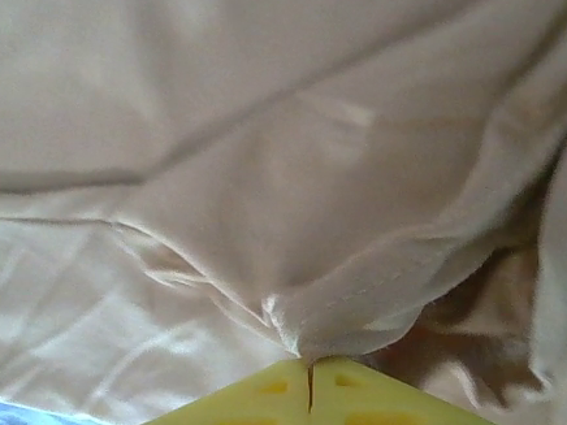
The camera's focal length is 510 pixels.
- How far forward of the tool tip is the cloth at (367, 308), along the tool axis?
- ~0.5 inches.
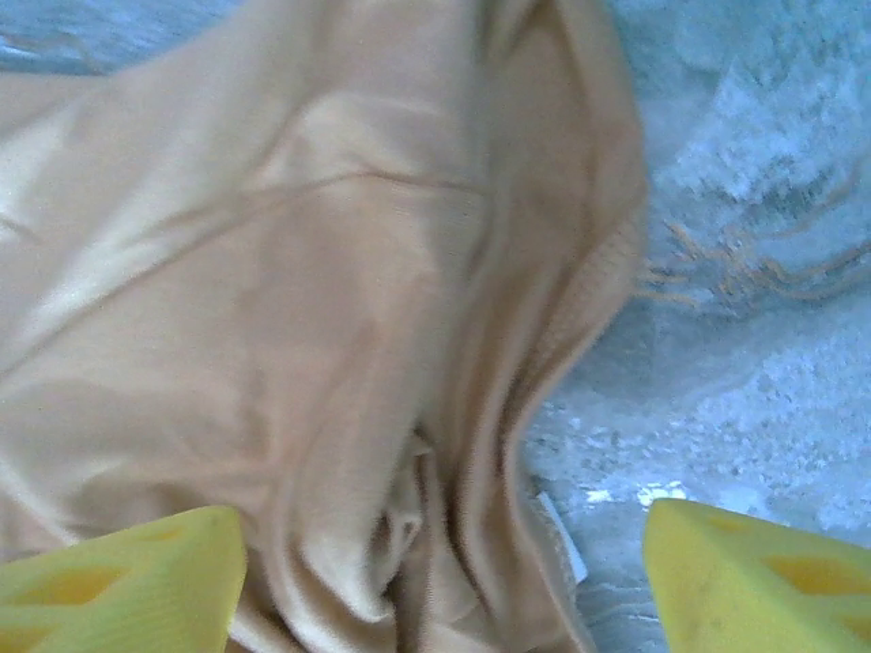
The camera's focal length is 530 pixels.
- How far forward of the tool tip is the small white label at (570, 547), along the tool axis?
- ~1.3 inches.
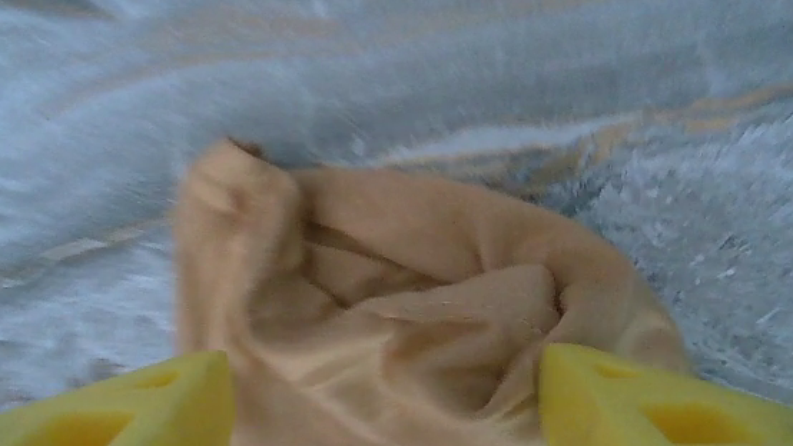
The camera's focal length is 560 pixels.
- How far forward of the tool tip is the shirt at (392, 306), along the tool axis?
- ~0.9 inches.
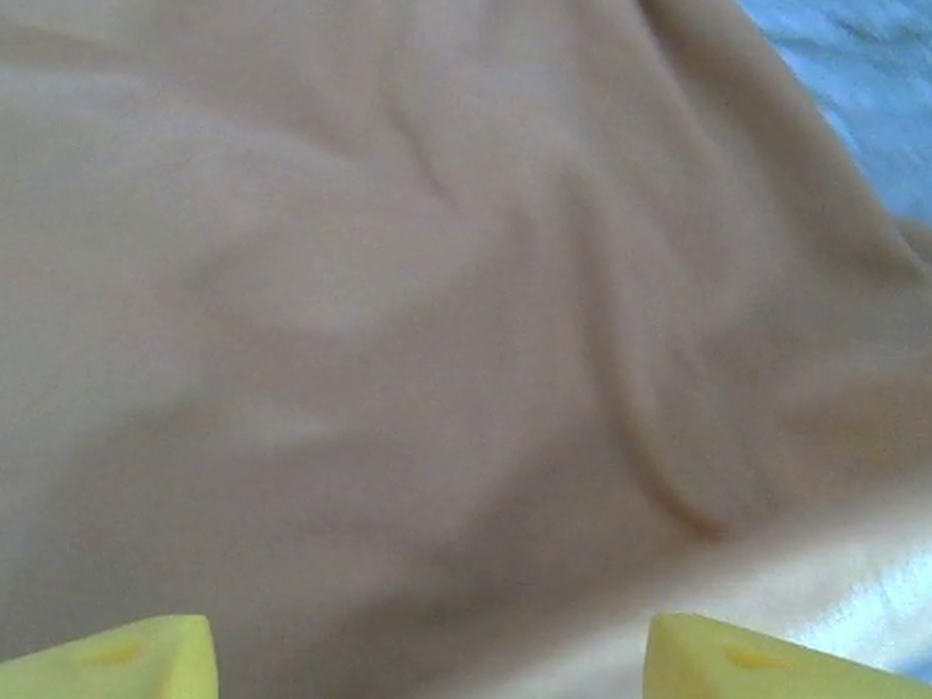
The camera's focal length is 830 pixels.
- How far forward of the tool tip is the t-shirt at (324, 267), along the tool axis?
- ~4.4 inches.
